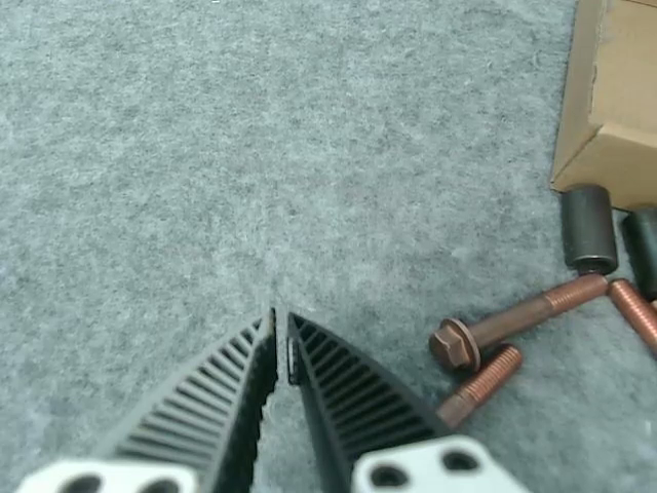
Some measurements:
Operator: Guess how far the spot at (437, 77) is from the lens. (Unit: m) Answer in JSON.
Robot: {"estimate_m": 0.221}
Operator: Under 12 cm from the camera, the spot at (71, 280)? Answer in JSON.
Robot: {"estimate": false}
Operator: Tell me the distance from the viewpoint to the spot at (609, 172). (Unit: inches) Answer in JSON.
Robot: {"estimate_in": 6.9}
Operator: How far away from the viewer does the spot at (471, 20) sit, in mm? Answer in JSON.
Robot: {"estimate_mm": 239}
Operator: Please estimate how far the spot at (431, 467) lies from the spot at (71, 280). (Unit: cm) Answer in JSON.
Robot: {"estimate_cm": 15.7}
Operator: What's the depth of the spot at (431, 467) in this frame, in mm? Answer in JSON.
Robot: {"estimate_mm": 70}
